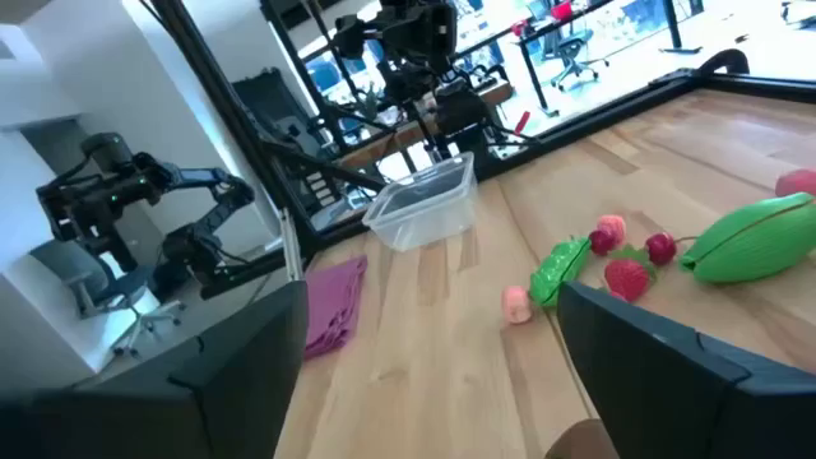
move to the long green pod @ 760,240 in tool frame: 227 mm right, 49 mm down, 159 mm forward
